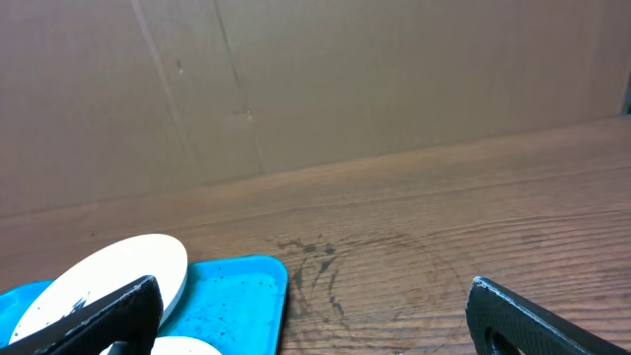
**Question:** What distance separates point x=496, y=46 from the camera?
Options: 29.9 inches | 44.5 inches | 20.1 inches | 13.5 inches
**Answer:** 20.1 inches

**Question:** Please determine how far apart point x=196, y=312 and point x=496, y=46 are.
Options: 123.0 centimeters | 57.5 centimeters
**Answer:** 57.5 centimeters

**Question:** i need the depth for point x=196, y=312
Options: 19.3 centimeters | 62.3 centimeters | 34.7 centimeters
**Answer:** 34.7 centimeters

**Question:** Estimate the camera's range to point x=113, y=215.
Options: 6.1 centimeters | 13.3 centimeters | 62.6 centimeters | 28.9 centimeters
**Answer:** 62.6 centimeters

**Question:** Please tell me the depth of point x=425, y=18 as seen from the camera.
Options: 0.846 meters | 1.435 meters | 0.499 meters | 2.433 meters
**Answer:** 0.499 meters

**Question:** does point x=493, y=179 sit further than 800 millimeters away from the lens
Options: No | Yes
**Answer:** No

